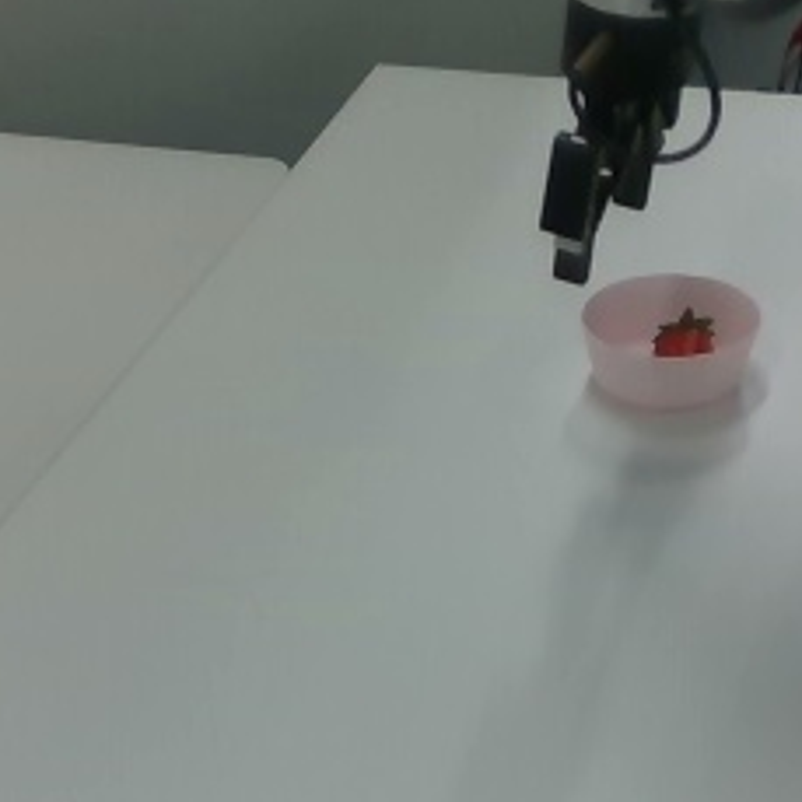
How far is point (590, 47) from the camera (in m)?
1.176
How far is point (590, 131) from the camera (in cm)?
119.4
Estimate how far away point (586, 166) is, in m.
1.185
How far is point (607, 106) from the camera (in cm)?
119.2
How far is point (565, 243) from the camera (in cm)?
124.0
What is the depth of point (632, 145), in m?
1.215
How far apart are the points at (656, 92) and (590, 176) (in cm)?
5.9
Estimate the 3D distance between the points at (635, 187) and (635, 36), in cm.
16.1
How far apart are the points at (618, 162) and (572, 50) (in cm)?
7.0
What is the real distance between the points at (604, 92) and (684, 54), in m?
0.048
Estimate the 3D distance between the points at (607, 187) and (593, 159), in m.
0.042
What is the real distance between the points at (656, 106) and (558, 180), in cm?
8.5
